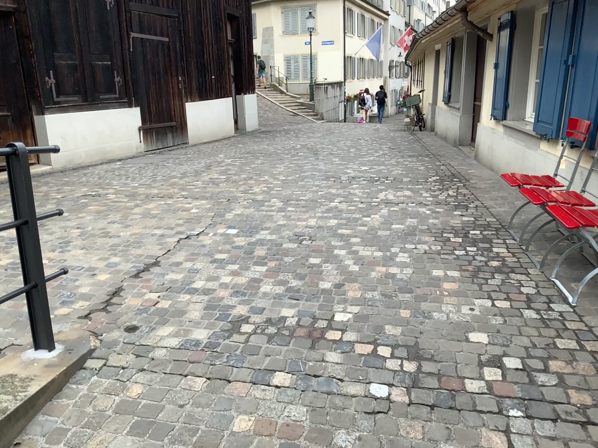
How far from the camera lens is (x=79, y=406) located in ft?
6.76

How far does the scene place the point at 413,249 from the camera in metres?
3.71

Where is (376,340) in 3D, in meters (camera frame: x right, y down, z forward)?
(0.41, 0.58, 2.48)

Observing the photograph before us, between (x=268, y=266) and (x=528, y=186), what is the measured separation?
6.74 feet

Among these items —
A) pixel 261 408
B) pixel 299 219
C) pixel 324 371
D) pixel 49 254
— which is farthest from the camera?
pixel 299 219

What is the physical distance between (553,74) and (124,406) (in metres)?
4.31

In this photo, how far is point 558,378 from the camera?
7.06ft

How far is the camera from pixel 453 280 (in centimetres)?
314

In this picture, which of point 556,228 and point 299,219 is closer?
point 556,228

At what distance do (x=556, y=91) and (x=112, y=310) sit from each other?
13.0ft

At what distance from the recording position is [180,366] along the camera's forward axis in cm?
231

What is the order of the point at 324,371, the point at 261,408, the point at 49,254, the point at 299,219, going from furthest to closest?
the point at 299,219 > the point at 49,254 > the point at 324,371 > the point at 261,408

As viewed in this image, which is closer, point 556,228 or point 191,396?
point 191,396

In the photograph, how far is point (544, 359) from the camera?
2279mm

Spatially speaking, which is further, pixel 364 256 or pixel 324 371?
pixel 364 256

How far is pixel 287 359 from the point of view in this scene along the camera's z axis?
92.2 inches

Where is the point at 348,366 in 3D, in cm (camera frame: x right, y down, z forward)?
(25, 65, 228)

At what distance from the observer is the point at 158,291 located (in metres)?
3.11

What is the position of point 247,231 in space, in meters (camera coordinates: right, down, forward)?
(-0.40, 0.06, 4.29)

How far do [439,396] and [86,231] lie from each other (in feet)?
11.2

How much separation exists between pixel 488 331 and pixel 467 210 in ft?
7.84

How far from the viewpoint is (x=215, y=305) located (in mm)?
2908

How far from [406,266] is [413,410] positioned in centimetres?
152
